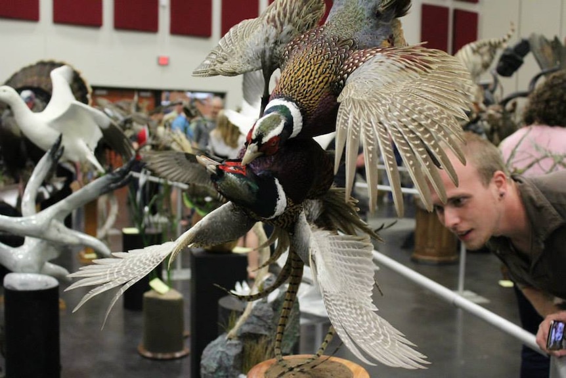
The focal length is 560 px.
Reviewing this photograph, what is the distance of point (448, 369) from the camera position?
2.92 metres

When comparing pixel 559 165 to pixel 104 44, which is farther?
pixel 104 44

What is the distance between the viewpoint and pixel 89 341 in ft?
10.8

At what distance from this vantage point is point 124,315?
3.78 meters

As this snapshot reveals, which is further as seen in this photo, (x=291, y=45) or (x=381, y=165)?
(x=381, y=165)

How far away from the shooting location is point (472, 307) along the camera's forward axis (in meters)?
1.32

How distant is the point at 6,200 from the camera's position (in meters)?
3.39

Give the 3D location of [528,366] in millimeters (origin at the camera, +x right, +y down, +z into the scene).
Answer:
(917, 663, 2104)

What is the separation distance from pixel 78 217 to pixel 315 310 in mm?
4207

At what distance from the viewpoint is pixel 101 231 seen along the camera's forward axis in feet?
15.6

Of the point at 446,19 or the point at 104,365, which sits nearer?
the point at 104,365

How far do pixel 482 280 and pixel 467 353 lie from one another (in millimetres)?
1638

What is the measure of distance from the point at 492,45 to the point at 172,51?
5.72 meters

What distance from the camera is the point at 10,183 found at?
3701 mm

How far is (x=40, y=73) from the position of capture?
3658mm

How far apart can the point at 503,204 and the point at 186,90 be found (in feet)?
26.5

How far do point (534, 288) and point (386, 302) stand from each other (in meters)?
2.55

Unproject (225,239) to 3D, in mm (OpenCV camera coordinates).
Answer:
(-101, 88, 984)

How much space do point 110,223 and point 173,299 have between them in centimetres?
190

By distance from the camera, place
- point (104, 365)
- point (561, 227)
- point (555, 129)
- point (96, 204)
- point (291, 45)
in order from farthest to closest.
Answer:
1. point (96, 204)
2. point (104, 365)
3. point (555, 129)
4. point (561, 227)
5. point (291, 45)

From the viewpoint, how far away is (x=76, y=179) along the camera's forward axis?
463 cm

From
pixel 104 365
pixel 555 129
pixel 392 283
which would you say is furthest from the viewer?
pixel 392 283

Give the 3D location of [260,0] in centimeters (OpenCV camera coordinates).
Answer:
(-35, -294, 877)
